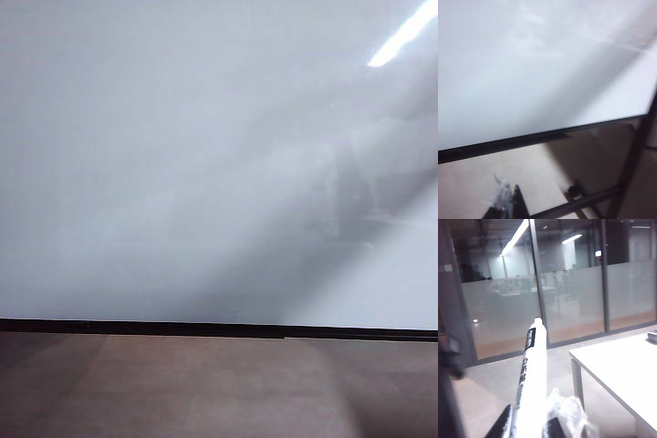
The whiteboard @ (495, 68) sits 33.6 centimetres from the gripper's fingertips.
